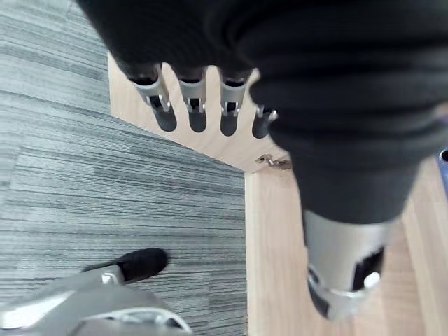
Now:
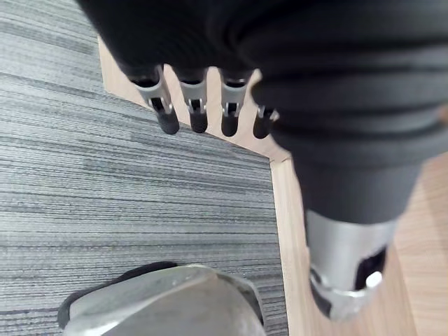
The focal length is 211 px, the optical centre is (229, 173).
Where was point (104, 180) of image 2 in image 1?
[109, 185]
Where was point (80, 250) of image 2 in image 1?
[91, 236]
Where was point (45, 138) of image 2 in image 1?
[65, 151]
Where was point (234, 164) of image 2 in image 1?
[213, 173]
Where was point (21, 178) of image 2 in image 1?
[48, 182]
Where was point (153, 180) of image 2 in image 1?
[147, 185]
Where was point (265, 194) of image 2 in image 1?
[238, 198]
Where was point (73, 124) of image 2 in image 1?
[86, 139]
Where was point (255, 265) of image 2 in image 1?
[224, 253]
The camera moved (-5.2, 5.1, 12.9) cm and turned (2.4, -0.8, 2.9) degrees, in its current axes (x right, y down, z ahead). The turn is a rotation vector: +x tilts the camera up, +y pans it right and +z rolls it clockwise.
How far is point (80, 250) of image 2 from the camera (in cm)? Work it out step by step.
Match in image 1: (91, 236)
Lens distortion: small
With the camera's turn undone = (91, 236) rotated by (-2.4, 0.8, -2.9) degrees = (97, 252)
Shift in x = 97 - 80 = 17 px
Pixels from centre = 97 - 229 = -132 px
Depth = (focal length * move right - pixels from centre * move ahead) / shift = (211 * (-5.2) - (-132) * 12.9) / 17 = (-1097.2 - (-1702.8)) / 17 = 605.6 / 17 = 35.6 cm
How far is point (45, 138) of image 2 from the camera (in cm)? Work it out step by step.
Match in image 1: (65, 151)
Lens distortion: small
With the camera's turn undone = (65, 151) rotated by (-2.4, 0.8, -2.9) degrees = (69, 168)
Shift in y = 168 - 138 = 30 px
Pixels from centre = 168 - 173 = -5 px
Depth = (focal length * move down - pixels from centre * move ahead) / shift = (211 * 5.1 - (-5) * 12.9) / 30 = (1076.1 - (-64.5)) / 30 = 1140.6 / 30 = 38.0 cm
